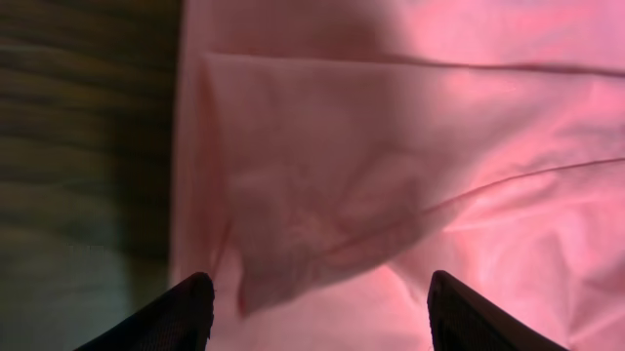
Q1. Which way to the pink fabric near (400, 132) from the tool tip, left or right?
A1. right

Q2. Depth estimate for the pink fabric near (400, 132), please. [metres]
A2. approx. 0.124 metres

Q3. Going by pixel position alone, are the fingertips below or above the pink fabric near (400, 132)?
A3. below

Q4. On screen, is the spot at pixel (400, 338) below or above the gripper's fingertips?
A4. below

